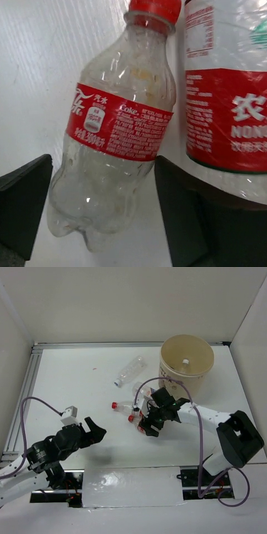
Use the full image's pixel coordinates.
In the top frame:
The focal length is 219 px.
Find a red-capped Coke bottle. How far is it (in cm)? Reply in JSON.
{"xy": [114, 150], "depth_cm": 11.5}
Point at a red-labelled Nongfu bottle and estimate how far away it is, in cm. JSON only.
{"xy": [233, 105], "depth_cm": 10.3}
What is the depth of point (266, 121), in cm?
10.0
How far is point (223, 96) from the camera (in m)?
0.105
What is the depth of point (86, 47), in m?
0.155
